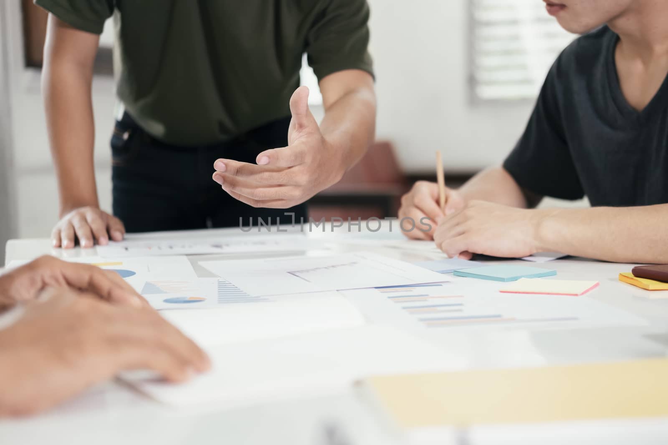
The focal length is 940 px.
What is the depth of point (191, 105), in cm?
148.5
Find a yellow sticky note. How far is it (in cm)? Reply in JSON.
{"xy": [550, 287], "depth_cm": 94.3}
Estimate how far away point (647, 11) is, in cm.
132.6
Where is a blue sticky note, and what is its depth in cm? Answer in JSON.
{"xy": [505, 273], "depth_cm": 102.2}
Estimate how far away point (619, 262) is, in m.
1.133
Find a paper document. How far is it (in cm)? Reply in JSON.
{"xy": [300, 366], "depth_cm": 70.7}
